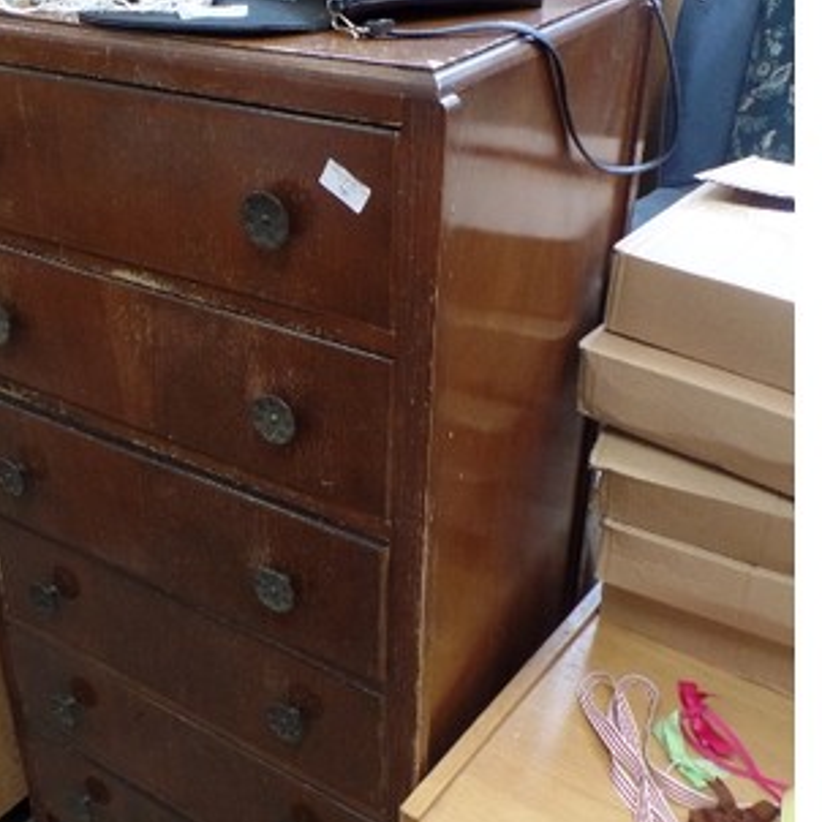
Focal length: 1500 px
How long is the stack of boxes seen at (700, 434)? A rough figure will do.
Answer: 0.4 metres
